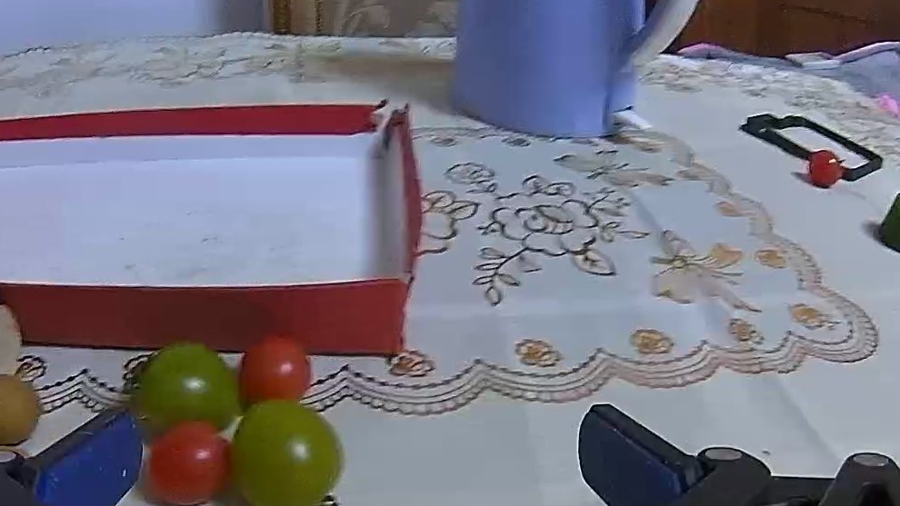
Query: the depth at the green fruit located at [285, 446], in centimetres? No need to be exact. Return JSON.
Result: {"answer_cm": 19}
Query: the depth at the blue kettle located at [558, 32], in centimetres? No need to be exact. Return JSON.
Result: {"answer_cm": 44}
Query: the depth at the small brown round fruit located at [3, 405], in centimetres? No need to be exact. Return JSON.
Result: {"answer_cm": 21}
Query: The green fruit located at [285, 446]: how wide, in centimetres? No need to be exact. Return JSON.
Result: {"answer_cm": 3}
